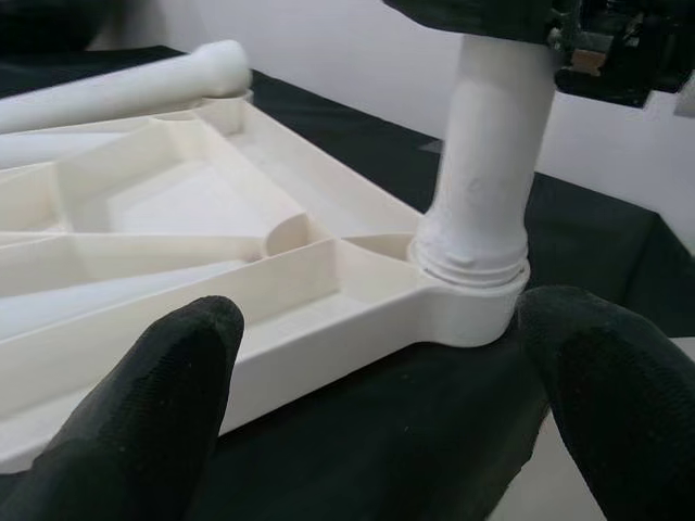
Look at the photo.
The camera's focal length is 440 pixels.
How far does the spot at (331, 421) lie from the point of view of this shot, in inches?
7.3 in
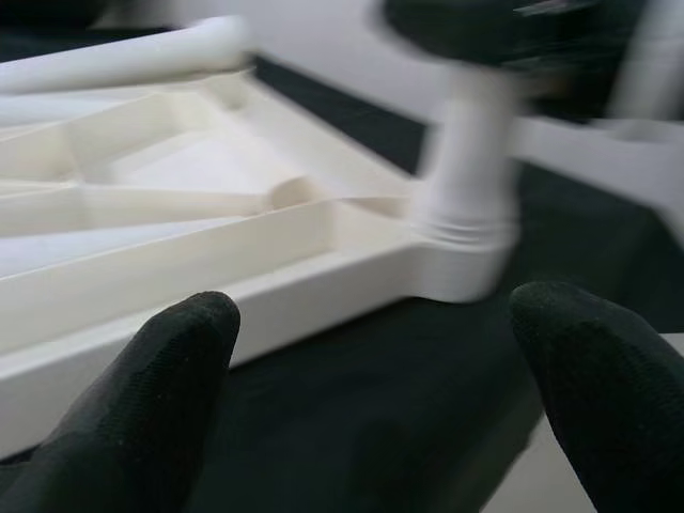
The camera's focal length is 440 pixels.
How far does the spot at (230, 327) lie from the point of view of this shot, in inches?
3.6 in
